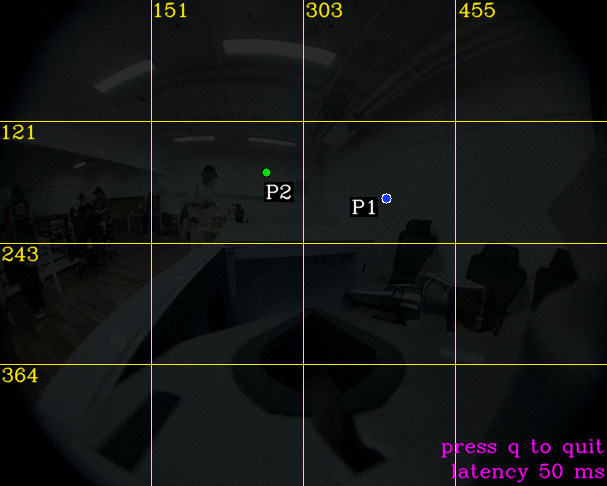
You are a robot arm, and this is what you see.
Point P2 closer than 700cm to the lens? yes
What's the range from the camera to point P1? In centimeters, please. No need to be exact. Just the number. 209
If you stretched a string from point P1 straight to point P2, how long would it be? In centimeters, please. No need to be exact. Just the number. 409
